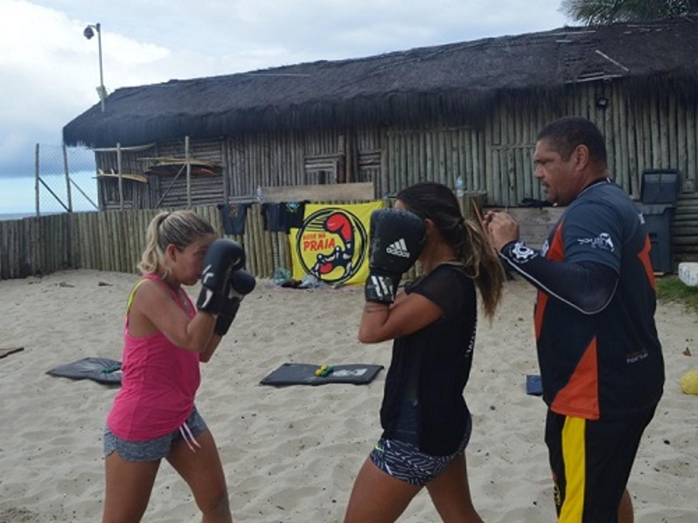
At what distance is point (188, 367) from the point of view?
2678 millimetres

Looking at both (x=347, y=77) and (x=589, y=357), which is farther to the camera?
(x=347, y=77)

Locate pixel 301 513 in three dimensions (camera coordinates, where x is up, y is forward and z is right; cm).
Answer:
(-131, 351, -24)

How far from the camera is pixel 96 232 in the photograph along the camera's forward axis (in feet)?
43.5

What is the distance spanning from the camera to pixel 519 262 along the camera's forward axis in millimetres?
2090

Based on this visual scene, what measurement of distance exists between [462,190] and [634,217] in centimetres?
1095

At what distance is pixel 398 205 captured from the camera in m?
2.35

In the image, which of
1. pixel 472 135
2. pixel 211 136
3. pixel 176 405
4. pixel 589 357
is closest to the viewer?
pixel 589 357

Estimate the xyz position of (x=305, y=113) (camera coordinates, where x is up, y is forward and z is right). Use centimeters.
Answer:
(318, 1448, -94)

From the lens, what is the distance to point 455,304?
2217mm

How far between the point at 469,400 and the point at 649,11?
56.3ft

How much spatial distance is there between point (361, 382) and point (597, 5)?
17.7 m

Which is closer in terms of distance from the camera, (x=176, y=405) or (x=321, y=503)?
(x=176, y=405)

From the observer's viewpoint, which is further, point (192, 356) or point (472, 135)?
point (472, 135)

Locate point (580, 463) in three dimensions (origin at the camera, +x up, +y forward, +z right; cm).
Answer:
(-63, 211, 72)

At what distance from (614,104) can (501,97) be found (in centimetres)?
206

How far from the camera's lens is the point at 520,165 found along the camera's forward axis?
13109mm

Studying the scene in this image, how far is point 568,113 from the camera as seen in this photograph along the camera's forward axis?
505 inches

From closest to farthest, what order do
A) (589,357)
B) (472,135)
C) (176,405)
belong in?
1. (589,357)
2. (176,405)
3. (472,135)

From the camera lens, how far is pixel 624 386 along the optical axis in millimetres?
2084

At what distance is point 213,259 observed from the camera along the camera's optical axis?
2.44 m

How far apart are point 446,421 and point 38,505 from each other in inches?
107

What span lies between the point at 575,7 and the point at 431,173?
9.56 metres
